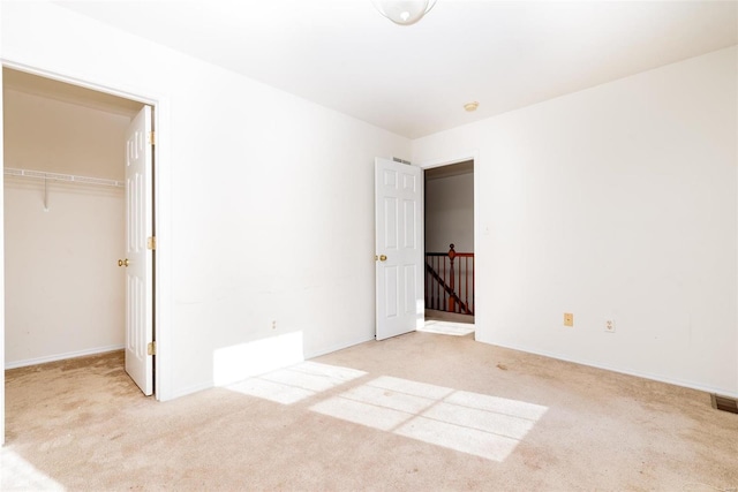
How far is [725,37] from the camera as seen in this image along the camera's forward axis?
2.32 m

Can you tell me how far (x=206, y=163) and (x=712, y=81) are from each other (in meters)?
3.77

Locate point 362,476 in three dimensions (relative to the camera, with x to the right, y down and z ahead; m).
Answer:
(-0.03, 1.06, 1.58)

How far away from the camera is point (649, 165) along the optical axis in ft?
9.04

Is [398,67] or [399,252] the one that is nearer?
[398,67]

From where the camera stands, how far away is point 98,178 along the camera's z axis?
3449mm

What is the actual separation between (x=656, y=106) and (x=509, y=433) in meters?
2.74

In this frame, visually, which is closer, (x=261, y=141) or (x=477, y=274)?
(x=261, y=141)

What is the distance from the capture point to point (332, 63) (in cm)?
264

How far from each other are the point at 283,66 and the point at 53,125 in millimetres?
2372

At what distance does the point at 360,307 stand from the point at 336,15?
2.70 m

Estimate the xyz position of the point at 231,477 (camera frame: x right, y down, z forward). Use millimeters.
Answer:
(-632, 1062, 1575)

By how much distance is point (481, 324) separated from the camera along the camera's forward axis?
3.83m

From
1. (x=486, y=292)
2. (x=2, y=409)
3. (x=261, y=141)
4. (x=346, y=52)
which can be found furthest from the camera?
(x=486, y=292)

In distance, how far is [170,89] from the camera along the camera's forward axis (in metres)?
2.43

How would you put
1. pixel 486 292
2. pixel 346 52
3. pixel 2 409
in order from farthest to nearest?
pixel 486 292 → pixel 346 52 → pixel 2 409

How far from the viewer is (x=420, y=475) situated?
1587mm

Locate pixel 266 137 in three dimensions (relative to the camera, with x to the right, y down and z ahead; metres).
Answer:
(-0.88, -0.94, 2.97)

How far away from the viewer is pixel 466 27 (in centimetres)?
219

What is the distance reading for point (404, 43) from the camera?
236cm

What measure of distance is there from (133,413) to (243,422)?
0.75m

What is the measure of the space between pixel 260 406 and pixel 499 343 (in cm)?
253

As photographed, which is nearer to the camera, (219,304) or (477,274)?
(219,304)
